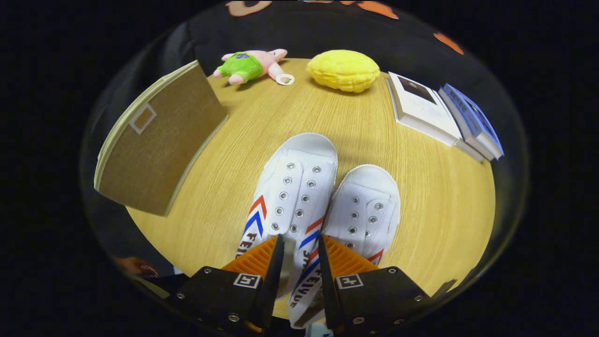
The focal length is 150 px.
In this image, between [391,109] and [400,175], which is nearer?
[400,175]

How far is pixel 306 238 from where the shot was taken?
0.459ft

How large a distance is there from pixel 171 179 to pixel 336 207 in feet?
0.860

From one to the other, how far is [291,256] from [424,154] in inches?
10.41

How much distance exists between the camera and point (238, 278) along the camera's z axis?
0.208ft

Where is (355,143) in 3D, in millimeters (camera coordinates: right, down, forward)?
(79, -54, 219)

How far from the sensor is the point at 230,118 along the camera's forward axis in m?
0.270

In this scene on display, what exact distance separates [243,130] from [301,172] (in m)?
0.163

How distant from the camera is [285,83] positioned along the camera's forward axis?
0.306 m

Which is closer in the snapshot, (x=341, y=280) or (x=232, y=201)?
(x=341, y=280)

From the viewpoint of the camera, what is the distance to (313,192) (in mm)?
154

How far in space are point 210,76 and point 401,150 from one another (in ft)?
2.305

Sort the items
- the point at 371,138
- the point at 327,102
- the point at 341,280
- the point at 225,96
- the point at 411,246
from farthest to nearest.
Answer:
the point at 225,96, the point at 327,102, the point at 371,138, the point at 411,246, the point at 341,280

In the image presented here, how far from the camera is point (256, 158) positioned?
224 millimetres

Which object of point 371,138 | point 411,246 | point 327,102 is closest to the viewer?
point 411,246

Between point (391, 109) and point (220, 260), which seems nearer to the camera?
point (220, 260)

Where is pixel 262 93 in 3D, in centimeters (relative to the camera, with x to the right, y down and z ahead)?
(-9.3, -21.3, 29.7)

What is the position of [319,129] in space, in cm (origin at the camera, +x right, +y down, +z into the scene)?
(2.7, -8.2, 23.5)

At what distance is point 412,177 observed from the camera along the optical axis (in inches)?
7.40

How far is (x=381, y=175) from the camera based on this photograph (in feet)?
0.506

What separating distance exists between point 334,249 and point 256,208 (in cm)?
9.4

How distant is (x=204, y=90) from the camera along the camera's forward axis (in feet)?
0.592

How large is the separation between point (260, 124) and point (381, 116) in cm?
22.3
